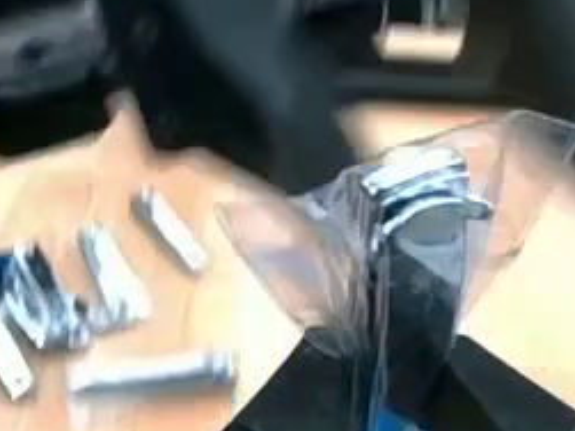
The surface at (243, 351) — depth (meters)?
Estimated at 0.383 m.

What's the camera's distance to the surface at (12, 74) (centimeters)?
The camera is 15.6 cm from the surface at (12, 74).

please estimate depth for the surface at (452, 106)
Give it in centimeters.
64.0 cm from the camera.

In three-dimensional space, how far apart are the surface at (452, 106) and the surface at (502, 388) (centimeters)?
58.1 cm or so.

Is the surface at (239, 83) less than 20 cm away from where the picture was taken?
Yep

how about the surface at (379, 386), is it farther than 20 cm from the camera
Nope

